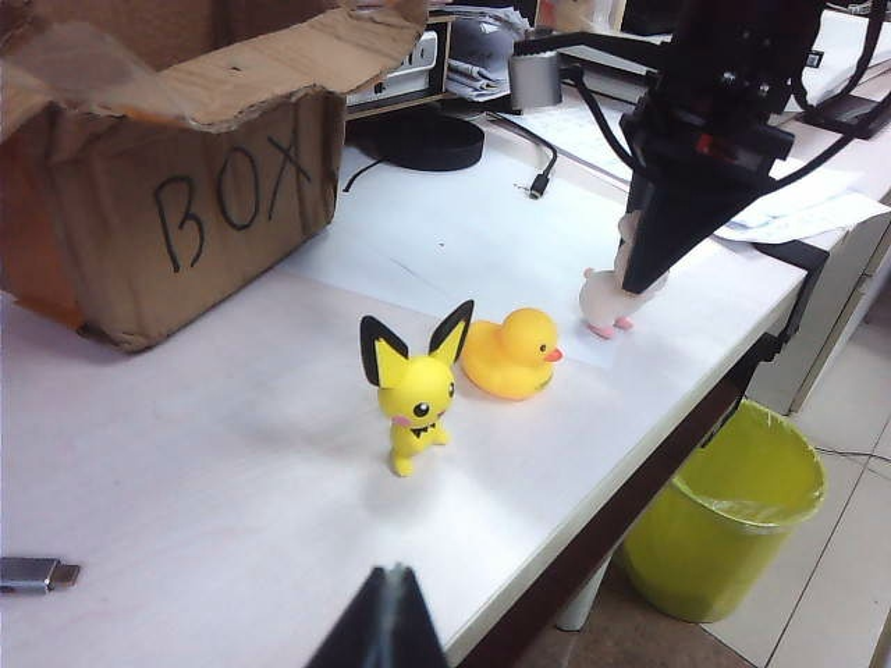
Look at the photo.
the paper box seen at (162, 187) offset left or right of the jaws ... 12.4 cm left
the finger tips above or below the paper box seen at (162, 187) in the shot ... below
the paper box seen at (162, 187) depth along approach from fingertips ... 21.2 cm
